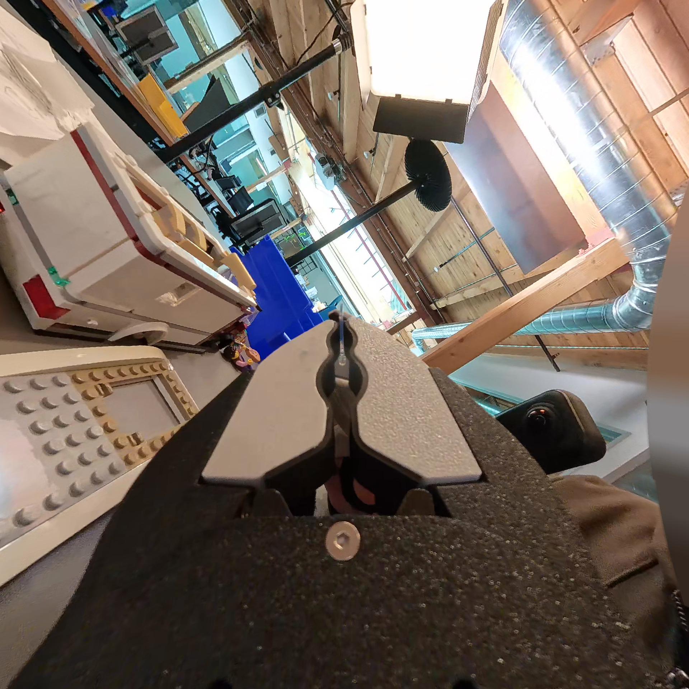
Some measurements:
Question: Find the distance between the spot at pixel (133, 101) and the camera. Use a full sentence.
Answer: The spot at pixel (133, 101) is at a depth of 145.5 centimetres.

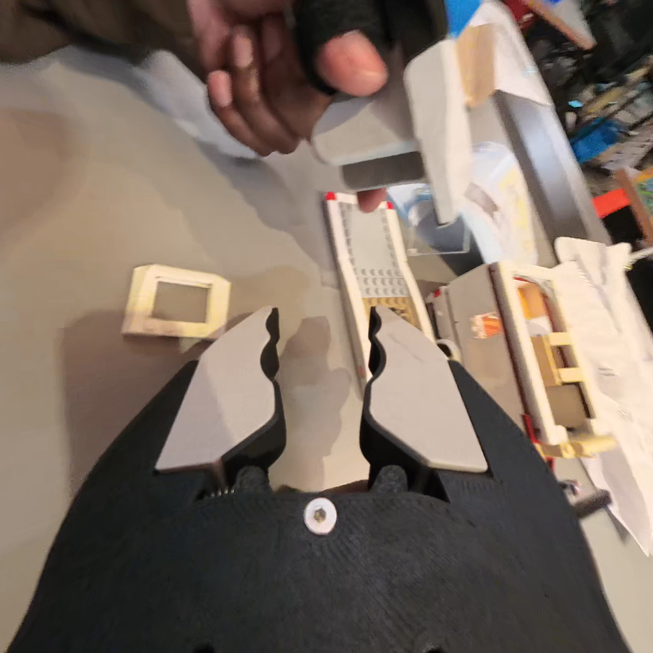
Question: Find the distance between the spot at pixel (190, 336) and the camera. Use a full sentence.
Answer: The spot at pixel (190, 336) is at a depth of 15.0 centimetres.

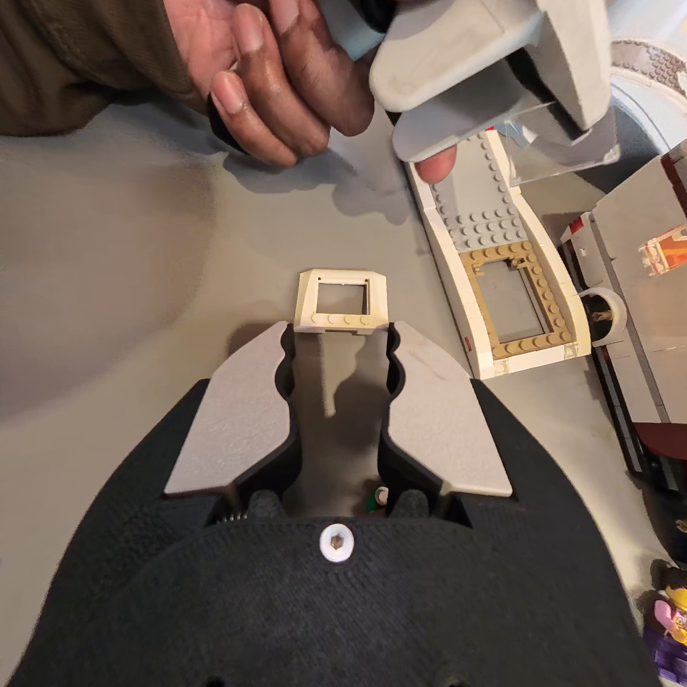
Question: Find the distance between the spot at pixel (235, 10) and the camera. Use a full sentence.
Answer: The spot at pixel (235, 10) is at a depth of 11.3 centimetres.

